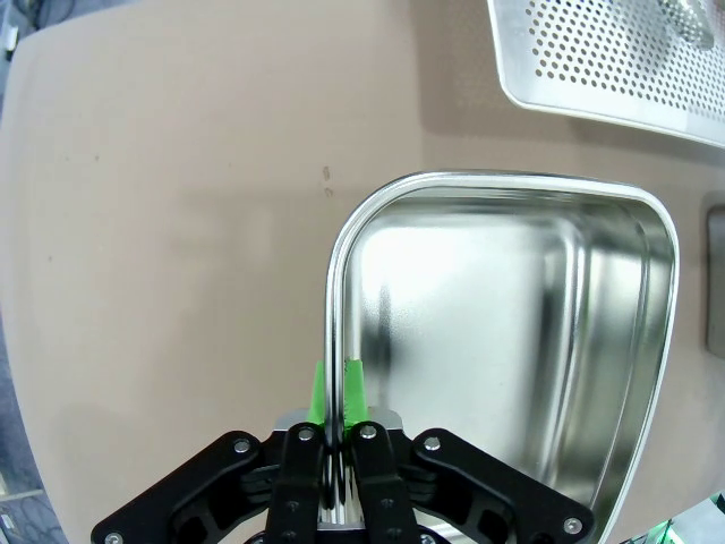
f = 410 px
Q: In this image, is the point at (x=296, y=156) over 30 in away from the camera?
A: no
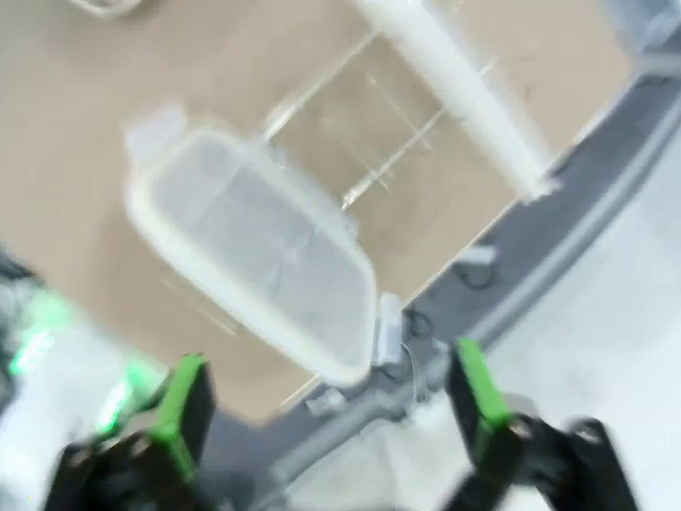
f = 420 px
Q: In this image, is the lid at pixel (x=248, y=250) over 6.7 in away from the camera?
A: yes
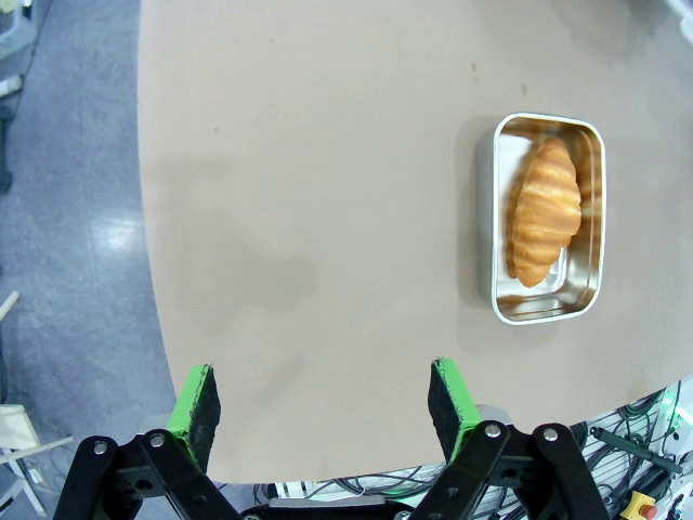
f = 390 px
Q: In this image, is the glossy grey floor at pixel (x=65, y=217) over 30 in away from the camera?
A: yes
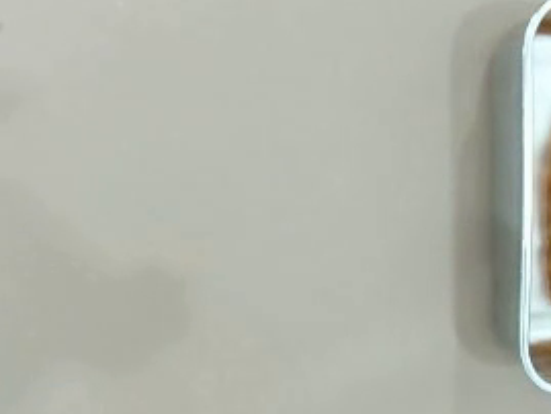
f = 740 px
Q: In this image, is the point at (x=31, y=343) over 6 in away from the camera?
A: yes
